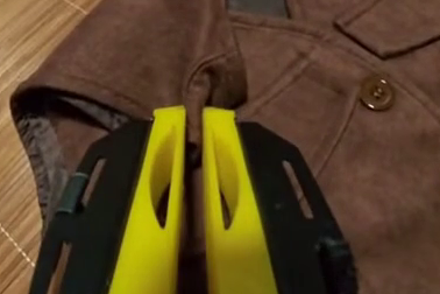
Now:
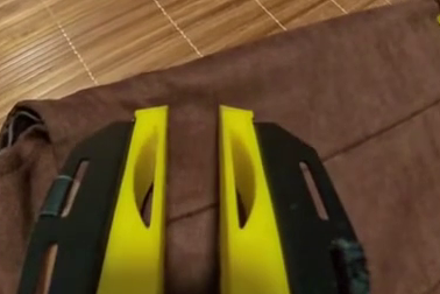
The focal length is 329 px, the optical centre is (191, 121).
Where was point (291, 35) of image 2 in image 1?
moved
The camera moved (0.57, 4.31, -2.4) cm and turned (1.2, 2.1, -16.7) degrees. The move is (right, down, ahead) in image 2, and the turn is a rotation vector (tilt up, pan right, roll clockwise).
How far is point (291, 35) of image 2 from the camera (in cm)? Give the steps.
Match in image 1: it moved, so can't triangulate
Depth by eye ≈ 21.0 cm
